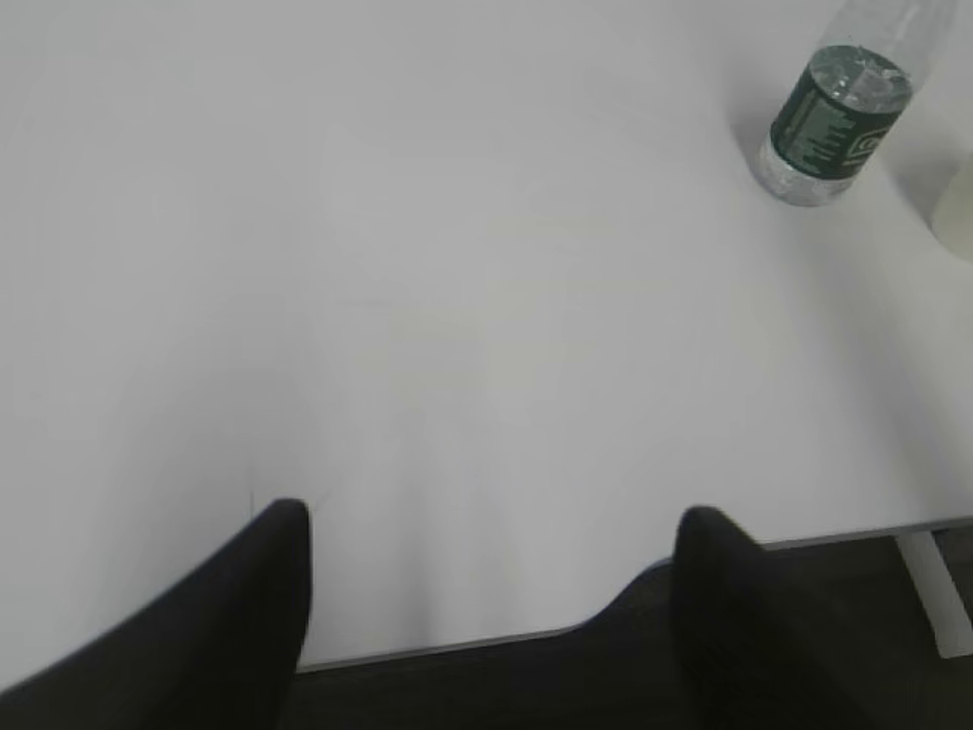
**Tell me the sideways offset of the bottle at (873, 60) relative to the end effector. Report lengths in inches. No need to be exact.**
7 in right

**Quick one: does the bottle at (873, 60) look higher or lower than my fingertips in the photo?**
higher

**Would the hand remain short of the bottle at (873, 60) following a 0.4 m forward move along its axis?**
no

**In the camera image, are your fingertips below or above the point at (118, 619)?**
above

